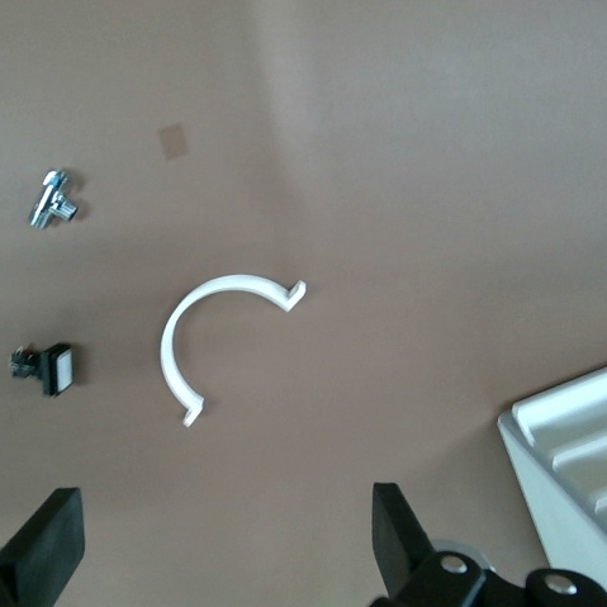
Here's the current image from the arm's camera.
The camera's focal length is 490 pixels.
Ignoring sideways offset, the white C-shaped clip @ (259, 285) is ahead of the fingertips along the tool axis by 0.348m.
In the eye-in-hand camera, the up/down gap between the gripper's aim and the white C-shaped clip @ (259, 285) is 0.057m up.
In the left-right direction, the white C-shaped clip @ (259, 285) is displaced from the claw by 0.008m to the right.
